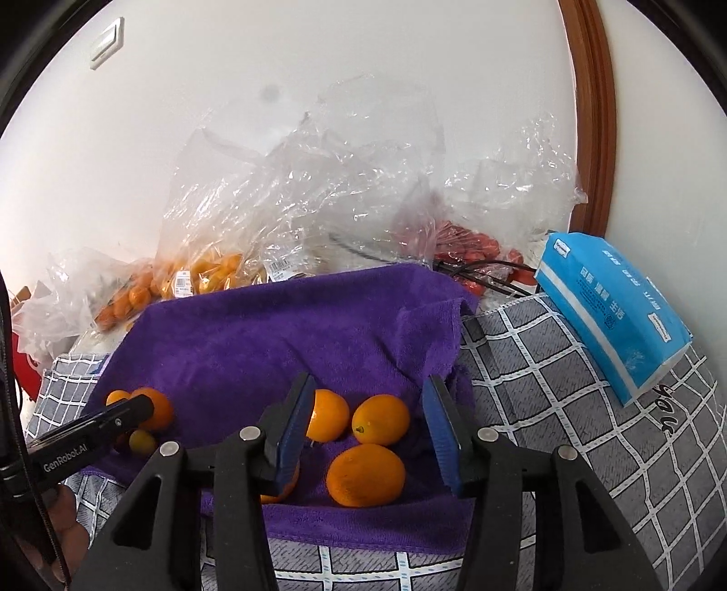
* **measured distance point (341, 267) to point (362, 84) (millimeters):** 183
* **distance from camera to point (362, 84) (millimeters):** 137
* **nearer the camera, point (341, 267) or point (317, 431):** point (317, 431)
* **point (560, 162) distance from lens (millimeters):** 245
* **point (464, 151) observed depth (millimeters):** 333
